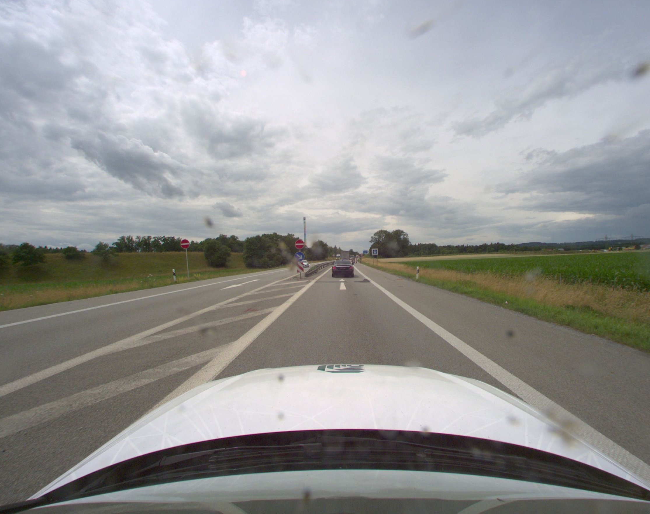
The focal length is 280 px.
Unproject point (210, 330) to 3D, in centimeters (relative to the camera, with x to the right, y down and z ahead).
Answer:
(-246, 156, 627)

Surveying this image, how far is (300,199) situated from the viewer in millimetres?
22397

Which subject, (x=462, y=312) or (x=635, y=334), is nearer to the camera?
(x=635, y=334)

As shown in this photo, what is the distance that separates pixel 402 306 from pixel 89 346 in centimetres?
756

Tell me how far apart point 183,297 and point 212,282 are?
8103 millimetres

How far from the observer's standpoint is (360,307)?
351 inches

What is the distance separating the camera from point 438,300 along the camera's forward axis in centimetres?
1018

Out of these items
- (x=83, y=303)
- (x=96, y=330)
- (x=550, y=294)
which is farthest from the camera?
(x=550, y=294)

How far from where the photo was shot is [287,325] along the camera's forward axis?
656 cm

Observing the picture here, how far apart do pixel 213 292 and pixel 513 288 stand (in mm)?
14605

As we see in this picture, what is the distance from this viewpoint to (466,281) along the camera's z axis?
62.2 ft

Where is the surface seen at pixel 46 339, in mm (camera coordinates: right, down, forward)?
(-5404, 1569, 5749)

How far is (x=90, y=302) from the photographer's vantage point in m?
10.8

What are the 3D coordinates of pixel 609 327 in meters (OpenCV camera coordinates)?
(5.59, 1.37, 5.32)

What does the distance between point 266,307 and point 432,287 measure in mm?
9750

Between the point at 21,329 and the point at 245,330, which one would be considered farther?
the point at 21,329

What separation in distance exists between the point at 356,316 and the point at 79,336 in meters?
5.96

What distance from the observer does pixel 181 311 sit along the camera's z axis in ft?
28.3

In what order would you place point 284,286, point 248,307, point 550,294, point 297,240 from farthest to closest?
1. point 297,240
2. point 284,286
3. point 550,294
4. point 248,307

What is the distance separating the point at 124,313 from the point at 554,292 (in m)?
18.3

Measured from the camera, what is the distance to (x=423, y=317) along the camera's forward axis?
284 inches

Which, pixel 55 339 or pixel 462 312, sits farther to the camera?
pixel 462 312

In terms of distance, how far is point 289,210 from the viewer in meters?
22.5
